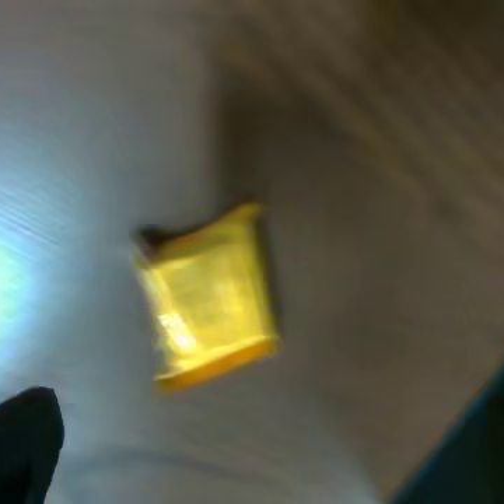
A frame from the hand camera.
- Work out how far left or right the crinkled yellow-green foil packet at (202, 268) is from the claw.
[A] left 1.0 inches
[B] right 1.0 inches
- A
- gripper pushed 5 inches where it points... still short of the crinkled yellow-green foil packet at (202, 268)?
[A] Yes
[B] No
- B
